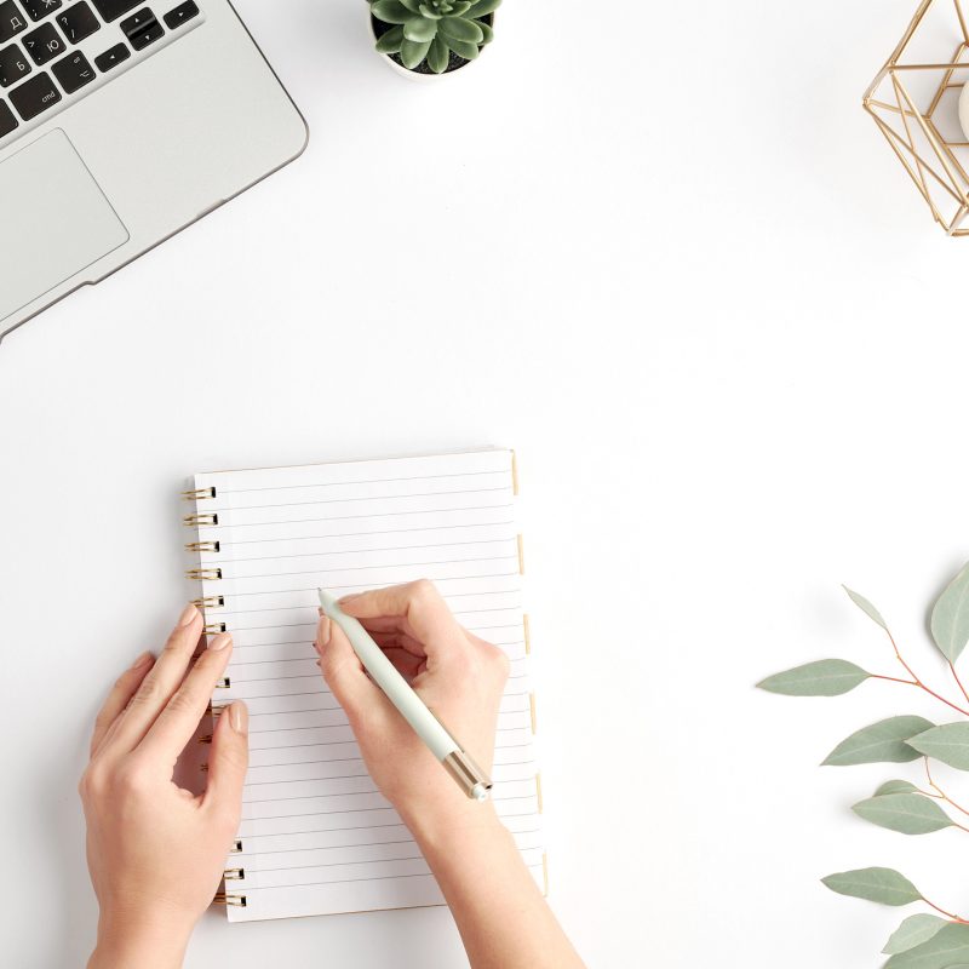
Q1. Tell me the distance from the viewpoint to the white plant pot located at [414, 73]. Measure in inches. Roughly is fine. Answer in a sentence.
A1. The camera sees the white plant pot located at [414, 73] at a depth of 25 inches.

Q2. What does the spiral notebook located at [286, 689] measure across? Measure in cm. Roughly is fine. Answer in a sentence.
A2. The span of the spiral notebook located at [286, 689] from edge to edge is 15 centimeters.

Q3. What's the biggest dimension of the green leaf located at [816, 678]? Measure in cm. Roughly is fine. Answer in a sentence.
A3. The physical length of the green leaf located at [816, 678] comes to roughly 5 centimeters.

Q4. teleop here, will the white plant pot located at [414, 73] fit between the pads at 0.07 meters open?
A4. Yes

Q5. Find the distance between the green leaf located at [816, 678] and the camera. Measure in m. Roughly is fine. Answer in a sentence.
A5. In this image, the depth of the green leaf located at [816, 678] is roughly 0.66 meters.

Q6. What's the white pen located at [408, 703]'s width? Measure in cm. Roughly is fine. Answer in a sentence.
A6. The estimated width of the white pen located at [408, 703] is 1 centimeter.

